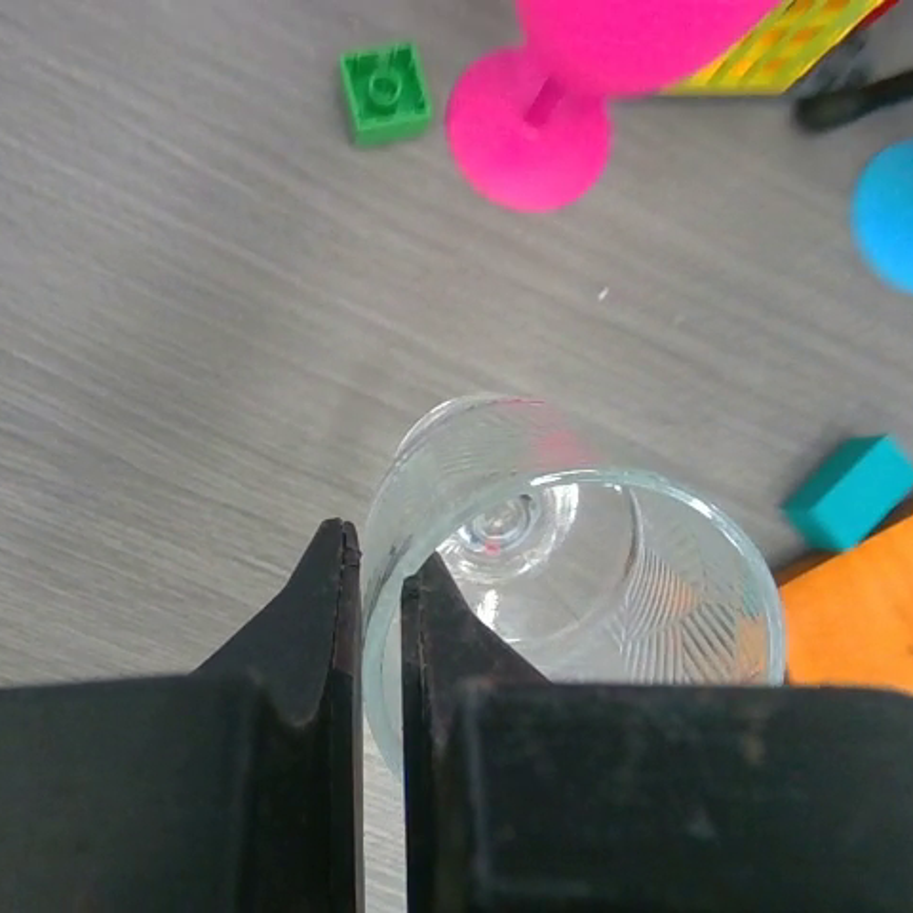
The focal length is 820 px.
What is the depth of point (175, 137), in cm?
34.4
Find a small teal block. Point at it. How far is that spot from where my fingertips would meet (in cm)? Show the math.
Where the fingertips would meet: pixel (391, 560), depth ≈ 14.9 cm
Small teal block: pixel (854, 489), depth ≈ 35.0 cm
Forward = object depth - fingertip depth = 35.0 - 14.9 = 20.1 cm
Right of the fingertips ≈ 19.4 cm
Down from the fingertips ≈ -0.5 cm
Straight-line distance = √(forward² + right² + down²) = √(20.1² + 19.4² + (-0.5)²) = 27.9 cm
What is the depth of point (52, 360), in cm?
33.1
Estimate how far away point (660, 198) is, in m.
0.373
